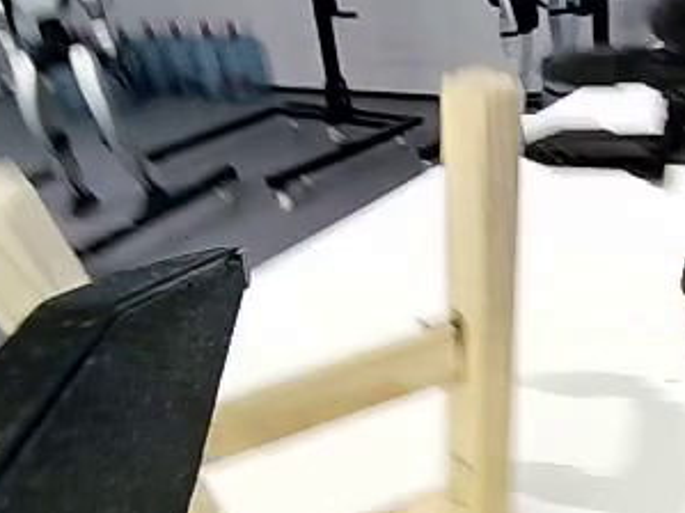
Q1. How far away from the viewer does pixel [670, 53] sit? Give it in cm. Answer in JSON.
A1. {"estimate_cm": 32.5}

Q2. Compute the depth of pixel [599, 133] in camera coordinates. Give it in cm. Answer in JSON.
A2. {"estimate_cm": 34.2}

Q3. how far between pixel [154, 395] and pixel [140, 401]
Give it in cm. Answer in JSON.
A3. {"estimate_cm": 0.3}

